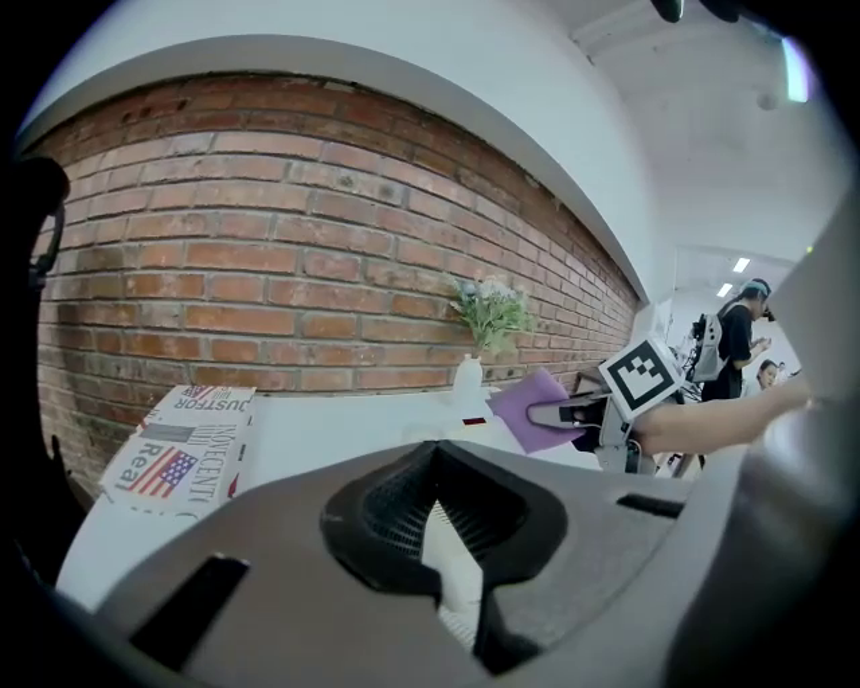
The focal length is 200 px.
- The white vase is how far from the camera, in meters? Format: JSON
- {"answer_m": 0.438}
